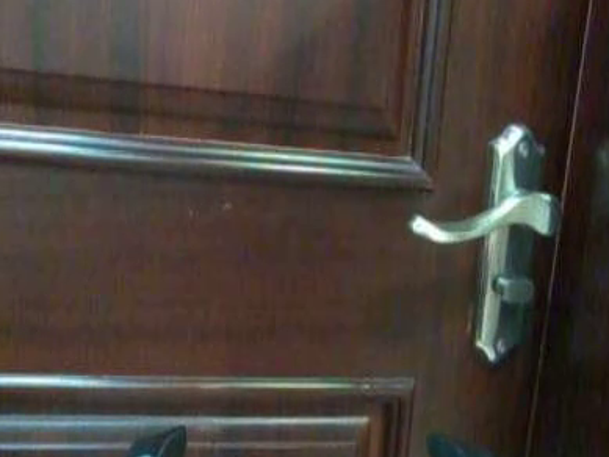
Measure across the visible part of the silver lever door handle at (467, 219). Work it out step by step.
Physical span ~ 11.6 cm
Opposite edges: (410, 224), (558, 212)
Span in pixels = sqrt((558 - 410)**2 + (224 - 212)**2) = 148 px
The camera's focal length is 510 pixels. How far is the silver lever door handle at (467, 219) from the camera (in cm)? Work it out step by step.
Distance = focal length * physical span / span in pixels = 510 * 11.6 / 148 = 40.0 cm
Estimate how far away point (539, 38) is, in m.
0.41
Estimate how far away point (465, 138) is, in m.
0.42
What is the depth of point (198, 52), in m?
0.38
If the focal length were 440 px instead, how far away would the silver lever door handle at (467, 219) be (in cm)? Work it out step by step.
Distance = focal length * physical span / span in pixels = 440 * 11.6 / 148 = 34.5 cm
